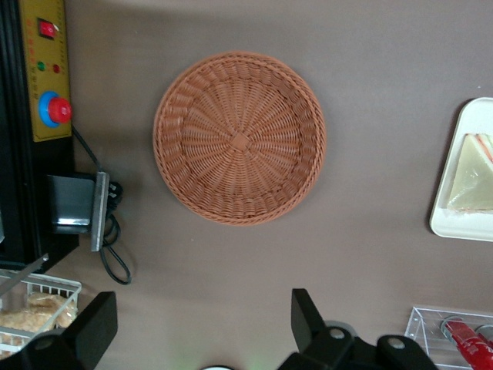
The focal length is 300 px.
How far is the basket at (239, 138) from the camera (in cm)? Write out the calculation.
Real size ≈ 29.0 cm
Opposite edges: (239, 52), (239, 224)
Apparent size = 224 − 52 = 172 px
Depth = focal length × real size ÷ apparent size = 300 × 29.0 ÷ 172 = 50.6 cm
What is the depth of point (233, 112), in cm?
53.1
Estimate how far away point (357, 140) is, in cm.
55.1
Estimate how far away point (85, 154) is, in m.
0.58
